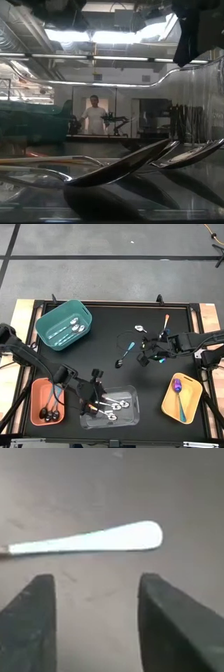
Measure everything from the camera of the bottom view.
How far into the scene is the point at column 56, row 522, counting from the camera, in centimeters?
29.3cm
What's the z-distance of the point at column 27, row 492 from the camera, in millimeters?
297mm
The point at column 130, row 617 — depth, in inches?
11.1in
